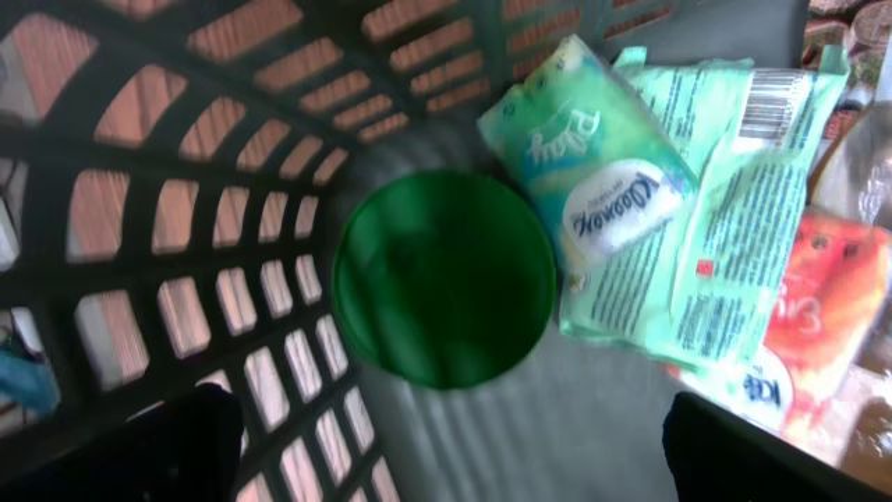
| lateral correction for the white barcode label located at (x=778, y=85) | Right |
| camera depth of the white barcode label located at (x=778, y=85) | 153 mm |
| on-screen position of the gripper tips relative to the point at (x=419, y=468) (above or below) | Above |
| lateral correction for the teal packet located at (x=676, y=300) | Right |
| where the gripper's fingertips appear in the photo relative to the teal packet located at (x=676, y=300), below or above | Below |
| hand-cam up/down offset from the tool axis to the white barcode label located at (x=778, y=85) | Up: 56 mm |
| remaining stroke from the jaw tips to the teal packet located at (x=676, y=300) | 68 mm |
